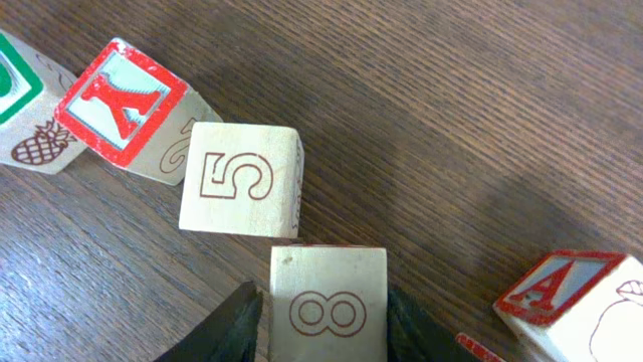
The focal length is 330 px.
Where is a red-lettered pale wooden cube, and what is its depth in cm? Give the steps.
Position in the image: (131, 109)
Edges: (108, 159), (168, 71)
Apparent size = √((168 - 108)² + (159 - 71)²) = 107 px
Real size ≈ 3.0 cm
Depth = focal length × real size / apparent size = 330 × 3.0 / 107 = 9.3 cm
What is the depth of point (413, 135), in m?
0.121
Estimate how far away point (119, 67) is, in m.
0.097
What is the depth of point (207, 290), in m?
0.114
